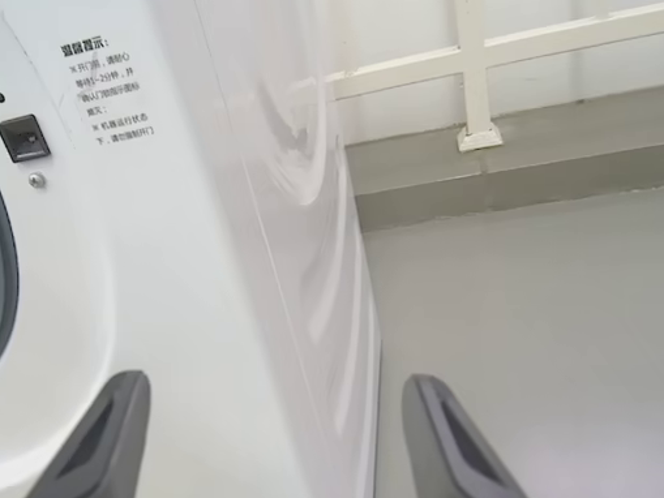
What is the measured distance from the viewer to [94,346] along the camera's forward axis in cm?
35.3

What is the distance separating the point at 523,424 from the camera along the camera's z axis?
66.6 cm

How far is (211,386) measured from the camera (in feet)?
1.12

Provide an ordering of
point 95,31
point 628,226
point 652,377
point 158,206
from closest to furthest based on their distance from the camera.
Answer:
point 95,31 → point 158,206 → point 652,377 → point 628,226

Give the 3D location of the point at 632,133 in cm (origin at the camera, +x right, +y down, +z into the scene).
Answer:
(44.3, -17.0, 101.5)

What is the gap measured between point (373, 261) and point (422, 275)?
0.284ft

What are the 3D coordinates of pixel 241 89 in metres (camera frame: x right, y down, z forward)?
(-0.048, -0.085, 0.342)

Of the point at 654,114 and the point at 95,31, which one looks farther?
the point at 654,114

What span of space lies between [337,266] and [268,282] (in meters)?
0.20

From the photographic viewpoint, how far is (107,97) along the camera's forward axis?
26.7 cm

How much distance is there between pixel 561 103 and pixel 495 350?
521mm

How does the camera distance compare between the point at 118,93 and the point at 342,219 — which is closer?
the point at 118,93

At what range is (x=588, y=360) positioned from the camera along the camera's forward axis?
73.5cm

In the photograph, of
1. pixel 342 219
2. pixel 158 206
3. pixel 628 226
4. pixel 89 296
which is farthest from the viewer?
pixel 628 226

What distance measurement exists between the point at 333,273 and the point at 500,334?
13.89 inches

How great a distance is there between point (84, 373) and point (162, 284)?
10.3 centimetres

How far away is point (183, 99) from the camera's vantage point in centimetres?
26.9

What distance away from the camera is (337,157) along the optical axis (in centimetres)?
61.3

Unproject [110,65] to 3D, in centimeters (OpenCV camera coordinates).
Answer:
(-9.2, -7.6, 26.1)

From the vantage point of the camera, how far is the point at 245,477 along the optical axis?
37.5 centimetres

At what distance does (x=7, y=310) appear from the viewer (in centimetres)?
35.6

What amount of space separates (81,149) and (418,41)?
81.2 centimetres

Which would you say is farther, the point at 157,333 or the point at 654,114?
the point at 654,114
